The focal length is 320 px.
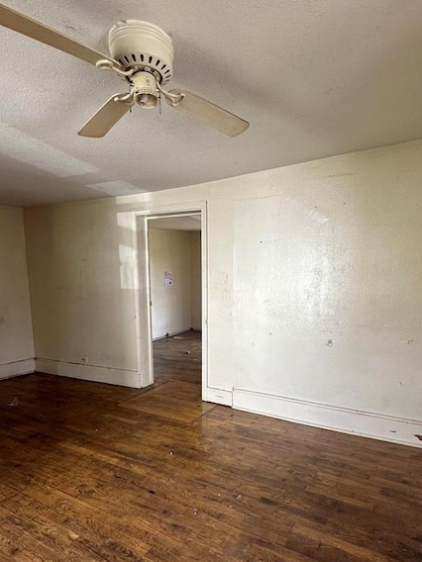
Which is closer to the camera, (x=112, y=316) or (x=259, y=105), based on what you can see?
(x=259, y=105)

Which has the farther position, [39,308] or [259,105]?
[39,308]

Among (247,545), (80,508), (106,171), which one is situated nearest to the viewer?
(247,545)

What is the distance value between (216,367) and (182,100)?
103 inches

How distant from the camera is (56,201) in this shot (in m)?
4.59

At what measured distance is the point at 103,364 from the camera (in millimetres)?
4351

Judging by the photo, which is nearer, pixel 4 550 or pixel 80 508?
pixel 4 550

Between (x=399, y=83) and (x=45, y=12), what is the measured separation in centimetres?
157

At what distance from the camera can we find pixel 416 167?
2413 mm

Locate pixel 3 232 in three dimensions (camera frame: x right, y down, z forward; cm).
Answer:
(-278, -59, 484)

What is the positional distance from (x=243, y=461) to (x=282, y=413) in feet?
2.75

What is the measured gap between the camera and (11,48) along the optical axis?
1.58m

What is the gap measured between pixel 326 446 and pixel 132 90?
264 cm

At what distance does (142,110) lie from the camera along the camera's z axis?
6.69 ft

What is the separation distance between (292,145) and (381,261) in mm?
1131

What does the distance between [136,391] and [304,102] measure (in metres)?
3.42

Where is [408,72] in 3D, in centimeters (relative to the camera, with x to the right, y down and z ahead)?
(94, -96, 159)

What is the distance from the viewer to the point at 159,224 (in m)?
6.14

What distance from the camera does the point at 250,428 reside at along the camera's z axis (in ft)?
9.15

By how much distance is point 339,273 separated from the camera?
2.71 metres

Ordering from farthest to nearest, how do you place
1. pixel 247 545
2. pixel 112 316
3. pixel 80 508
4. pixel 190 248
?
pixel 190 248, pixel 112 316, pixel 80 508, pixel 247 545

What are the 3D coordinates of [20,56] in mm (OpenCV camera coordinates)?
(-794, -924, 1623)

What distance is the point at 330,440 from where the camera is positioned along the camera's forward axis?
2495mm
